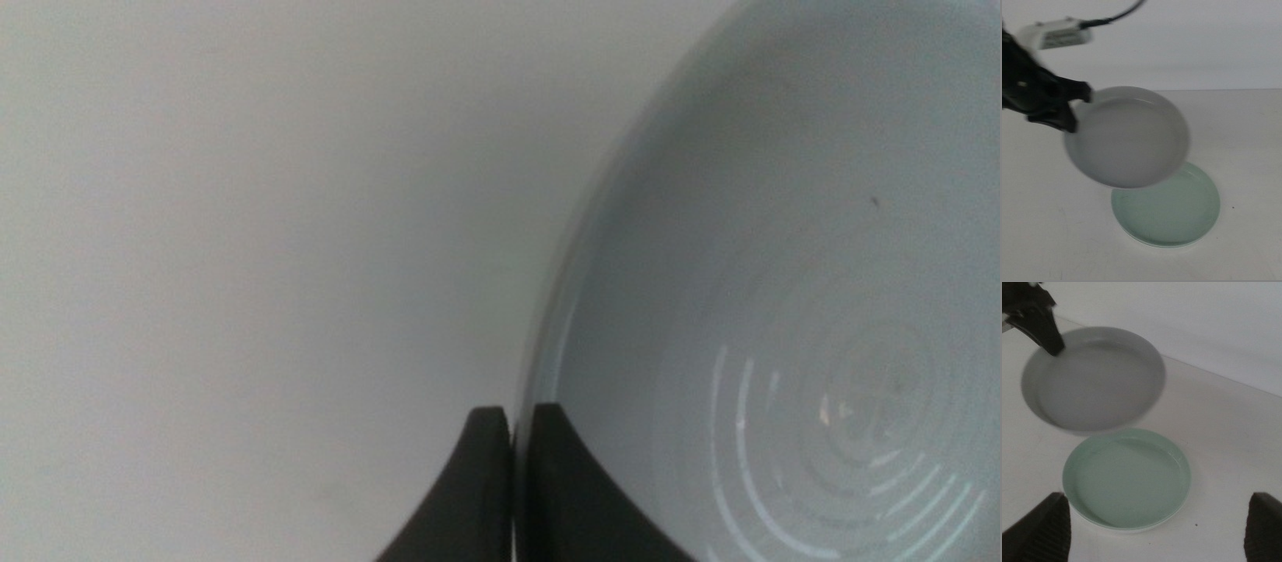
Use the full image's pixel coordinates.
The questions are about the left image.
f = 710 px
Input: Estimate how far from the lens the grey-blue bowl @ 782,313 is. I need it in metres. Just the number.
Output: 0.152
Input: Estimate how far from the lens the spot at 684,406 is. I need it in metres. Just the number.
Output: 0.151
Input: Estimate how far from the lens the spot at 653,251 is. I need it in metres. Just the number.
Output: 0.145
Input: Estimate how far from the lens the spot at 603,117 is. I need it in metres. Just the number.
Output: 0.290
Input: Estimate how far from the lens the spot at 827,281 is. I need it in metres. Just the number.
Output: 0.152
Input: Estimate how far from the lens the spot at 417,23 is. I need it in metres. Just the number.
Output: 0.272
